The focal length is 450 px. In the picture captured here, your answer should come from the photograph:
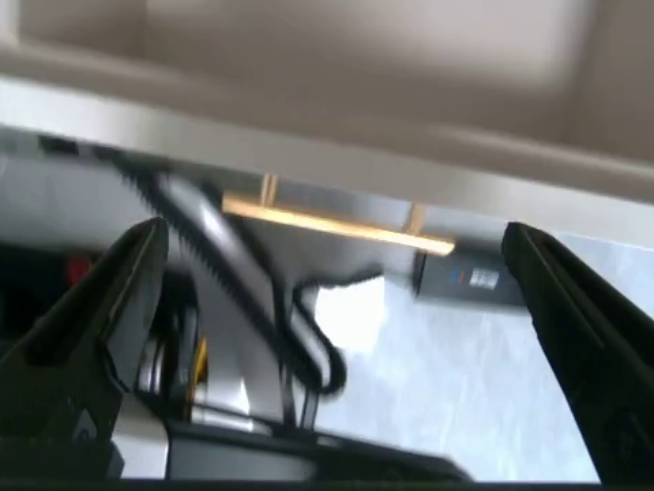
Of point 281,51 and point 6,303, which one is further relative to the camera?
point 6,303

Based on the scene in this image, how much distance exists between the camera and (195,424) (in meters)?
0.32

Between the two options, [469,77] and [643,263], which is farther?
[643,263]

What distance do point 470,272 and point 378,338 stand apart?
19.3 centimetres

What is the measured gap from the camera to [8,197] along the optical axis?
56.5 centimetres

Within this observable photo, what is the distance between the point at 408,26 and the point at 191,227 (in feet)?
1.02

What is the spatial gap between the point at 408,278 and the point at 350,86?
0.45 m

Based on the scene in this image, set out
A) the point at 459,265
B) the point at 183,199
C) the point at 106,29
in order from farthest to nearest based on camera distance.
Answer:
the point at 459,265, the point at 183,199, the point at 106,29

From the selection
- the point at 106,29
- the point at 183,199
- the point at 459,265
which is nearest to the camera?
the point at 106,29

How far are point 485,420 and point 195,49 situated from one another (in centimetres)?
79.0

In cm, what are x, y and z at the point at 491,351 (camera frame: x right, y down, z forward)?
(28.6, 18.5, 78.9)

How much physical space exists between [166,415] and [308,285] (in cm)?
43.1

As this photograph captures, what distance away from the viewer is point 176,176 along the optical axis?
0.49 metres

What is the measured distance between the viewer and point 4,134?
572mm

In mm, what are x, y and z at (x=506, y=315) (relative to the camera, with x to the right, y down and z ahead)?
(304, 120, 769)

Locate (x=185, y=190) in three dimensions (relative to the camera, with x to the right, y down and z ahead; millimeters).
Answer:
(-159, -62, 492)

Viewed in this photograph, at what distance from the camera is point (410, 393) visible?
0.81 m

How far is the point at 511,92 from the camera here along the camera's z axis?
0.34 meters

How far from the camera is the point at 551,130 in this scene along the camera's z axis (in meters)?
0.35

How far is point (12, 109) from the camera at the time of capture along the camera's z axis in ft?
0.61

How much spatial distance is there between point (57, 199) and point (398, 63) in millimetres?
476

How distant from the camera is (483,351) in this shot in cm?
78.8

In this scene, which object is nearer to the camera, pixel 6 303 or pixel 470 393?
pixel 6 303
